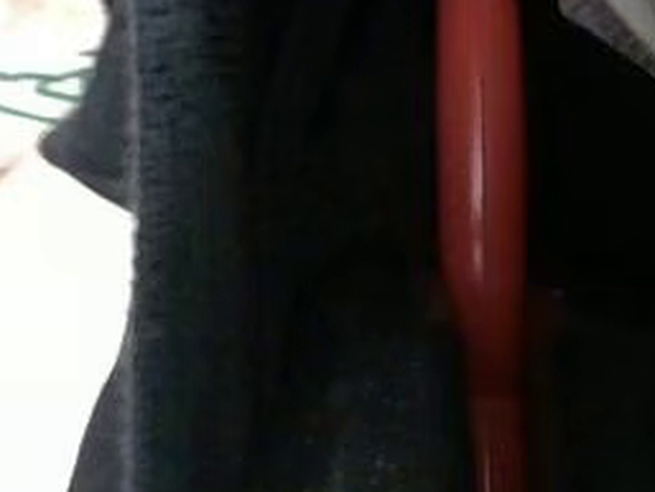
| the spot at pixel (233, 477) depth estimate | 3.0 inches |
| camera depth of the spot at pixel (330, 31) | 3.6 inches |
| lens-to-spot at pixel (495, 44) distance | 3.4 inches |
